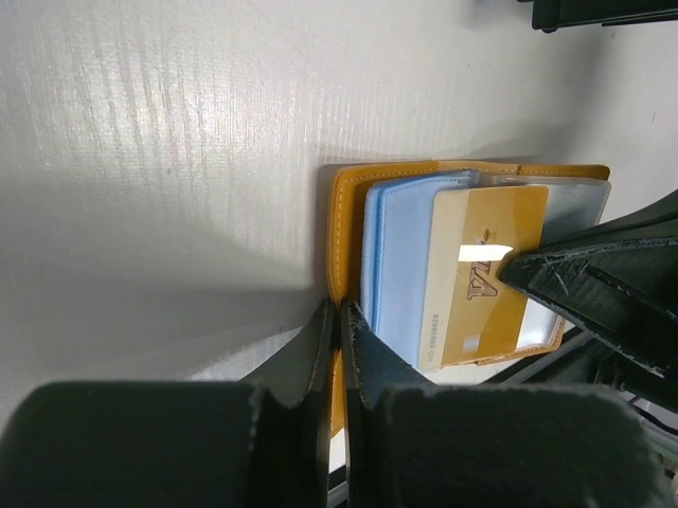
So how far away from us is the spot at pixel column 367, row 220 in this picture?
Approximately 5.5 in
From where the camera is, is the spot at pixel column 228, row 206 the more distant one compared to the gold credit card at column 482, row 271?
No
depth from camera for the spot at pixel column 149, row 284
Approximately 4.4 in
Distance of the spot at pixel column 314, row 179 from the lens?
Approximately 5.3 in
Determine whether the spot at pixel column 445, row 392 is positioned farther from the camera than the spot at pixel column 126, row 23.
No
